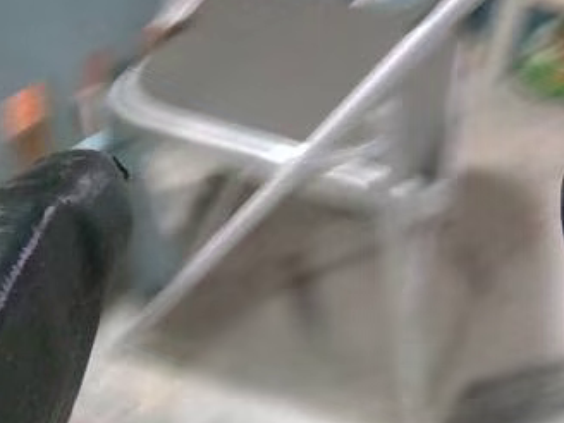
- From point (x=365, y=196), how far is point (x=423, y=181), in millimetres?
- Roughly 63 mm.
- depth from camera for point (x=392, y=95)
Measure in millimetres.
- Maybe 627 mm.
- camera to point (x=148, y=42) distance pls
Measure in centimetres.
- Its depth is about 81.5 cm.
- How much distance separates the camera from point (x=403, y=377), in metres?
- Its depth is about 0.866 m.
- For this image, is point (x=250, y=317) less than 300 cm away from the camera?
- yep
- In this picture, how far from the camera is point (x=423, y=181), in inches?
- The camera is 28.3 in from point (x=423, y=181).
